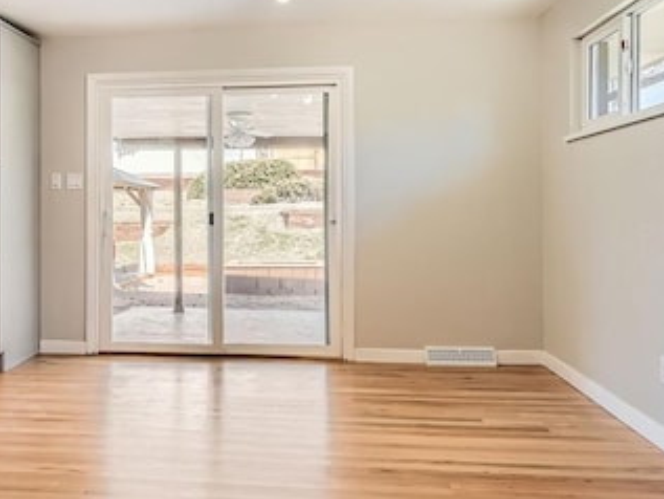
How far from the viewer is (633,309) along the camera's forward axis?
3427mm

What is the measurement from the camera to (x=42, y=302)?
4.73 m

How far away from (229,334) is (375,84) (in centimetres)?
206

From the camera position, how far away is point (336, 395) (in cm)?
386

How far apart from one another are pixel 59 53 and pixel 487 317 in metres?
3.58

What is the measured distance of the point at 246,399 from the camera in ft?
12.2

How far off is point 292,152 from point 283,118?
0.82 feet

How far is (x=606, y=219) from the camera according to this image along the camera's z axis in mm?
3699

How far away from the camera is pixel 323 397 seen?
3.80 metres

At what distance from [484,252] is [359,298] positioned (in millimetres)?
904

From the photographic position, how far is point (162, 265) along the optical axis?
481cm

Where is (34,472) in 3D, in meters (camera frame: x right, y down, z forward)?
(-1.18, 0.88, 2.57)

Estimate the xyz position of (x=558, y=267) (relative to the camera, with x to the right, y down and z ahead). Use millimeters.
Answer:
(1407, 103, 4469)

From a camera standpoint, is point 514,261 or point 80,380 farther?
point 514,261

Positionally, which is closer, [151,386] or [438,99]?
[151,386]

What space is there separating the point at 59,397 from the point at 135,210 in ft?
5.23

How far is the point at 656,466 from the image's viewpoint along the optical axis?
2.93m

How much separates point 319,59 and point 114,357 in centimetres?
257

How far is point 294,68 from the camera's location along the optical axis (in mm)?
4641

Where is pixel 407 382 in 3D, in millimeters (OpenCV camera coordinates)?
(439, 802, 4211)
